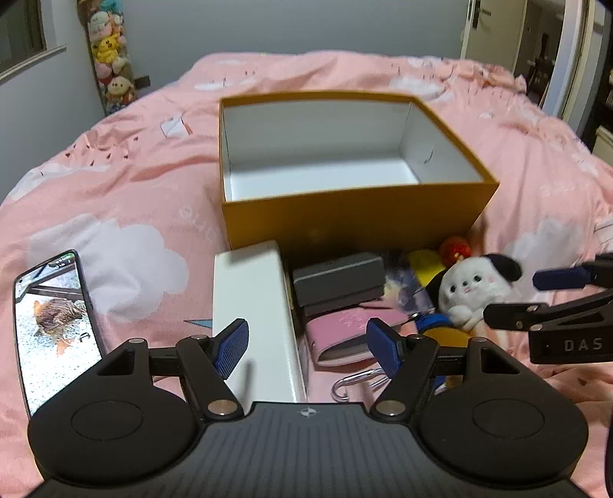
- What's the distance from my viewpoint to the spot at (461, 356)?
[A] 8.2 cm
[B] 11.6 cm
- A
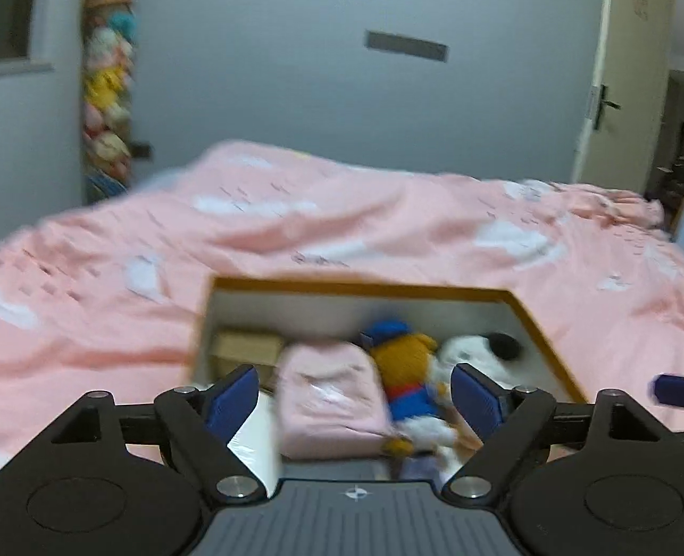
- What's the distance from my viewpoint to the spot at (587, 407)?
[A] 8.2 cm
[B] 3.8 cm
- A
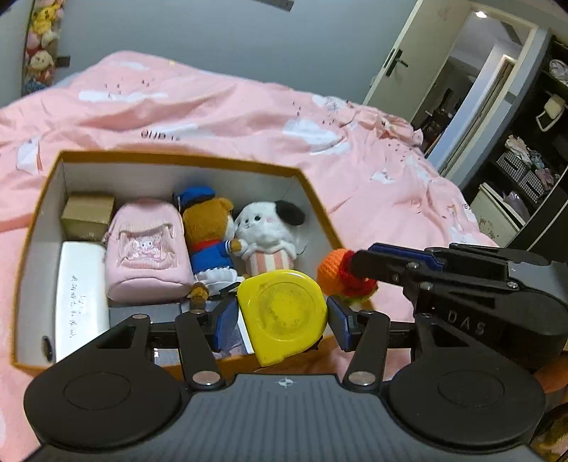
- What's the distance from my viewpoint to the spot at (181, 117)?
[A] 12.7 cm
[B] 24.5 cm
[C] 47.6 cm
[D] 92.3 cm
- C
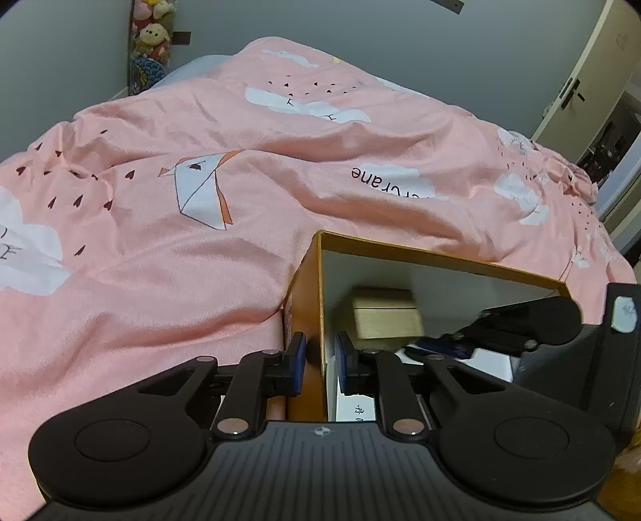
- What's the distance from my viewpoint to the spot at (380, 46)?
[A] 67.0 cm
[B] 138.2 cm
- B
